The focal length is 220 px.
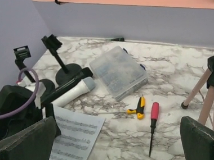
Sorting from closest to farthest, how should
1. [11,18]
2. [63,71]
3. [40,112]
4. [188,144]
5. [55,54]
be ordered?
1. [188,144]
2. [40,112]
3. [55,54]
4. [63,71]
5. [11,18]

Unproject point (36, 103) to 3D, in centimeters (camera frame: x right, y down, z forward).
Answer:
(-18.0, 6.1, 57.8)

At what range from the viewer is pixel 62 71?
88.1 centimetres

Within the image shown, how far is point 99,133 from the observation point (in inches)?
26.10

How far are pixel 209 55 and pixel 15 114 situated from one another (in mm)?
611

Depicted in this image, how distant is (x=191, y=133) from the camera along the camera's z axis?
0.116 m

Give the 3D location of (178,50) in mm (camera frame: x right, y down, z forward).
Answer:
(259, -107, 784)

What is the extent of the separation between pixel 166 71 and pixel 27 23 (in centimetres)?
64.7

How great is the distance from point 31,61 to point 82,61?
0.903 feet

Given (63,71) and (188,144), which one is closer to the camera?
(188,144)

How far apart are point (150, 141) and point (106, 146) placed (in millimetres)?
129

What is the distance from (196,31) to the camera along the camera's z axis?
29.08 inches

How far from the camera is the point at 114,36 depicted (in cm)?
95.3

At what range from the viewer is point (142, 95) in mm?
707

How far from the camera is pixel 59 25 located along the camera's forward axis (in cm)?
106.4

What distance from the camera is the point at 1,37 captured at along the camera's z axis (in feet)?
2.999

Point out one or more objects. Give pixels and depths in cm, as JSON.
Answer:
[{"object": "black microphone", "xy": [63, 86], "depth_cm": 80.1}]
